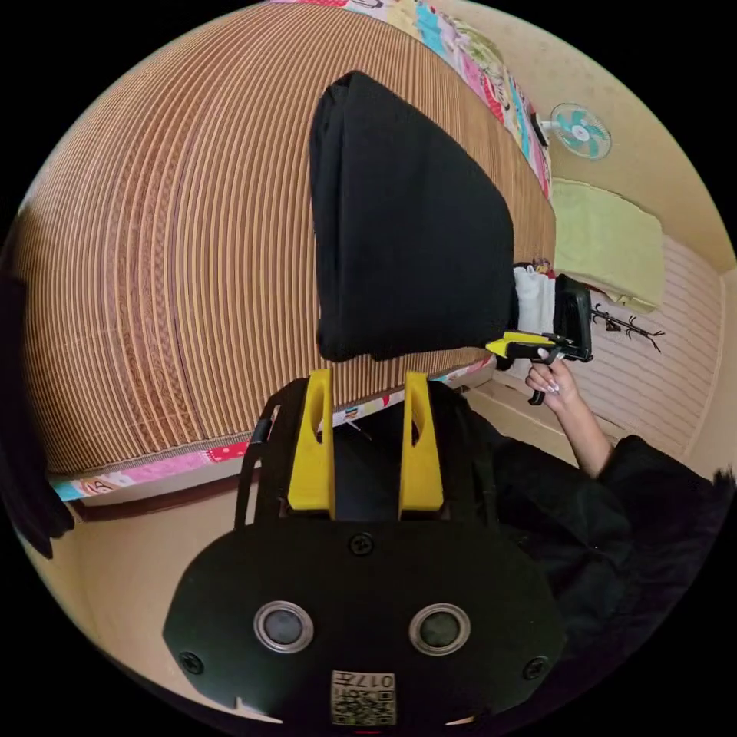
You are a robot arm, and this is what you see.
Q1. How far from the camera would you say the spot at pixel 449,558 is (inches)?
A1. Close to 1.7 in.

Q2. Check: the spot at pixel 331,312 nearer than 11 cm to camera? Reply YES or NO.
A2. NO

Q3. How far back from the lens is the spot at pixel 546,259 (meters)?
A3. It's roughly 0.628 m from the lens.

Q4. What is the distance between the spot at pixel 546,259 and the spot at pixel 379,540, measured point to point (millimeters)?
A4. Just about 1048 mm.

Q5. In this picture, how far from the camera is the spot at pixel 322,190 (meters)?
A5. Roughly 0.156 m.

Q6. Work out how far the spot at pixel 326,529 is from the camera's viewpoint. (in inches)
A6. 1.9 in or so.

